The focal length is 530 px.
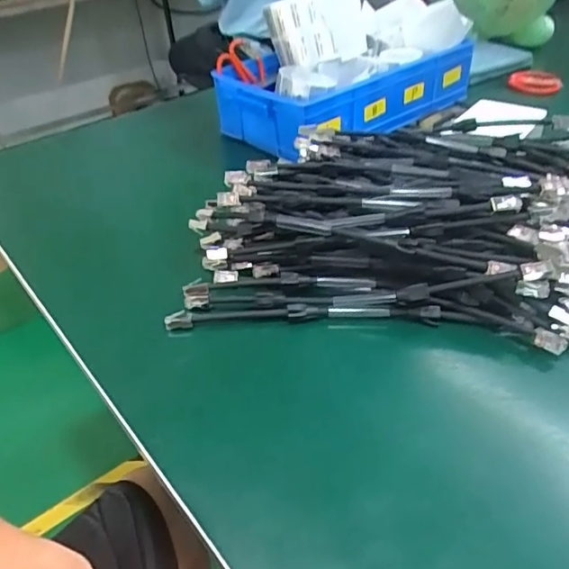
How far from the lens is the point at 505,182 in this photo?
1.505 ft

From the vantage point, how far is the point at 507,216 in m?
0.43

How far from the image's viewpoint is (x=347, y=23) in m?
0.79

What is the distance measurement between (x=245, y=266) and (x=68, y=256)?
3.187ft

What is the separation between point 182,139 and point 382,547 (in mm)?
853

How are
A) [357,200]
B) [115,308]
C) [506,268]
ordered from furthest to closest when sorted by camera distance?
[115,308] → [357,200] → [506,268]

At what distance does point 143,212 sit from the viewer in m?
1.22

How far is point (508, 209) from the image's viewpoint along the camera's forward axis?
427 mm

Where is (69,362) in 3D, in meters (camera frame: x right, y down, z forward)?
(-0.660, 0.239, 1.630)

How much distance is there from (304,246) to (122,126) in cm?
67.2

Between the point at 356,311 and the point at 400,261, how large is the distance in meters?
0.06

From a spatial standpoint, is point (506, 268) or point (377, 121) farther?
point (377, 121)

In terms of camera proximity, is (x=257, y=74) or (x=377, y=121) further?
(x=257, y=74)

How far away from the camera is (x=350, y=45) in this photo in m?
0.83

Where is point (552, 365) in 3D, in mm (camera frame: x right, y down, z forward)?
(204, 62, 403)

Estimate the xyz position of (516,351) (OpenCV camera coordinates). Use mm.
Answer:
(183, 53, 417)

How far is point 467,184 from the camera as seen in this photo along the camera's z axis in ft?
1.51

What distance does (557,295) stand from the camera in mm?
419

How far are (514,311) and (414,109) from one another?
0.46 m

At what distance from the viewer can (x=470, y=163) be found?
0.51m

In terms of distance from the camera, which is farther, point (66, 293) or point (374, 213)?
point (66, 293)

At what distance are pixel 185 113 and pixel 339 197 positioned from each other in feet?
1.82

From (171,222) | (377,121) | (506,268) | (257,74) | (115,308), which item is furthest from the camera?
(115,308)
